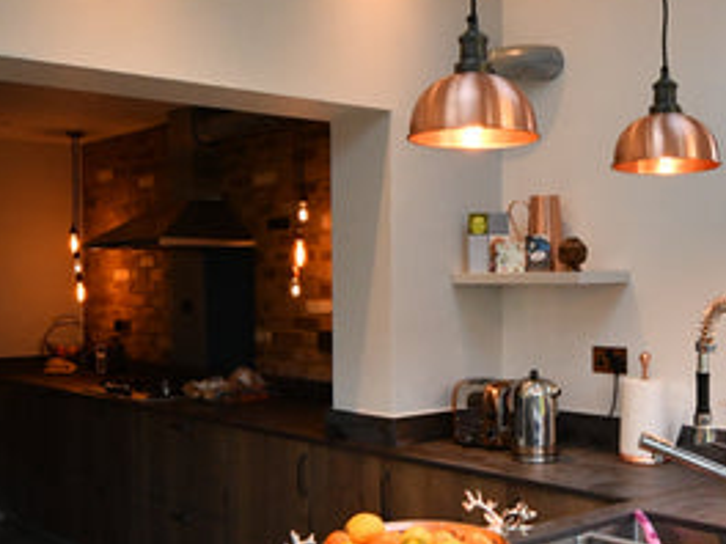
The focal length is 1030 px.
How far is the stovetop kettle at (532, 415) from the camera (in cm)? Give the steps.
Edge pixels: (535, 369), (530, 461)
Actual span ≈ 31.6 cm
Span in the image = √((535 - 530)² + (461 - 369)²) = 92 px
Distance = focal length · actual span / span in the image = 1030 · 31.6 / 92 = 353.8 cm
